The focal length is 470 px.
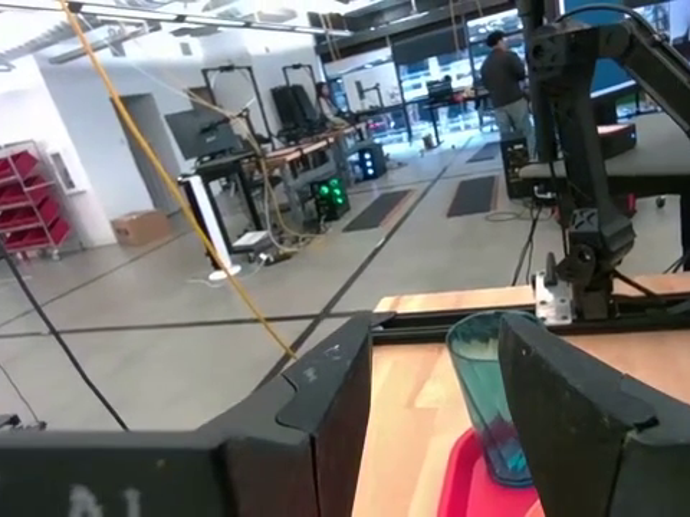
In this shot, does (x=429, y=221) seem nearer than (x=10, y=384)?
No

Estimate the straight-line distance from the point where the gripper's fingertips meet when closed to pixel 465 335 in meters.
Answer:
0.37

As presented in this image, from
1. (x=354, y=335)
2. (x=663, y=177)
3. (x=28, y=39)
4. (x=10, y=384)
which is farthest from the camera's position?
(x=28, y=39)

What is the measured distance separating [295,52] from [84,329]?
4.31 meters

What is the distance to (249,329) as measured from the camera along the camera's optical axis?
10.516 ft

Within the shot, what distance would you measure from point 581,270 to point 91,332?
13.484 feet

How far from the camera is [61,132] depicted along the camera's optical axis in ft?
19.73

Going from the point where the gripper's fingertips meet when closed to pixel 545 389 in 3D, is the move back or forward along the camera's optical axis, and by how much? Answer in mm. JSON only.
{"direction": "back", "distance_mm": 30}

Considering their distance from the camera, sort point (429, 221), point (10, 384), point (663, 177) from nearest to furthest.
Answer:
point (663, 177) → point (10, 384) → point (429, 221)

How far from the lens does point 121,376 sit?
9.975 ft

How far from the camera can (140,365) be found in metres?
3.12

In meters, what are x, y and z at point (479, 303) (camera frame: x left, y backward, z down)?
(-0.238, -0.799, 0.080)

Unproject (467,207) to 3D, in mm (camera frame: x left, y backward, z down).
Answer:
(-1224, -4513, -506)

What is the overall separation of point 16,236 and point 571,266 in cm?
722.3

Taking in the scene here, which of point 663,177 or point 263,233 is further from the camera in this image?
point 263,233

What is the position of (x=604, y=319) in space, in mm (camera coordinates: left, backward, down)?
(-375, -633, 88)

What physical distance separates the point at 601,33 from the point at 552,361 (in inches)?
22.03

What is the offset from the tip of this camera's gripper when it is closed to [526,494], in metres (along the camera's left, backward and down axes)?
(-0.152, -0.317, 0.207)

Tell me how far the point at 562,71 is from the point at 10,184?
709.0 cm

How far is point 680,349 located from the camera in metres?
0.55

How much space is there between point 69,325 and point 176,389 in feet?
6.91

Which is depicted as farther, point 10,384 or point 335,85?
point 335,85

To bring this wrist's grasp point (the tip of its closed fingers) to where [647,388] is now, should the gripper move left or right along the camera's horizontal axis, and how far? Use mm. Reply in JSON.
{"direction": "right", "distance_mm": 24}

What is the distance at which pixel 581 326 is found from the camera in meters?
0.64

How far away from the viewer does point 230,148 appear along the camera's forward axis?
16.020 feet

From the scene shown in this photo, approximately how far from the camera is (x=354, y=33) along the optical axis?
5992 millimetres

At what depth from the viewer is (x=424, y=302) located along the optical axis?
87.1 centimetres
